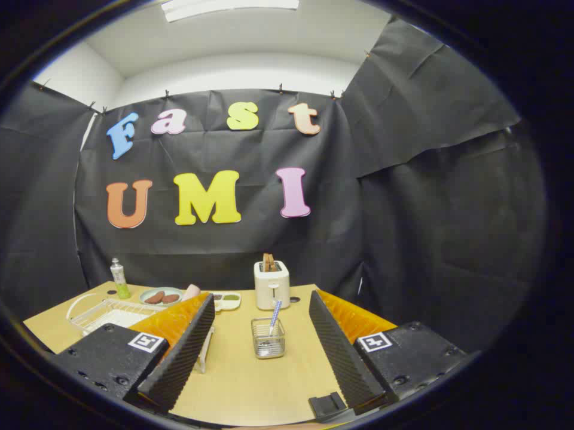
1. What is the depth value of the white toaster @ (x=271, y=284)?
Maybe 24.6 in.
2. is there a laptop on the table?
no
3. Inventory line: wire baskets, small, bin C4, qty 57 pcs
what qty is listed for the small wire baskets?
57 pcs
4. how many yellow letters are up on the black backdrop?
two
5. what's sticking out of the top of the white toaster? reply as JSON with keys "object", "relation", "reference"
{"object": "bread slices", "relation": "in", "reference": "white toaster"}
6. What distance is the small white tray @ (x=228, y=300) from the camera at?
I'd say 25.8 in.
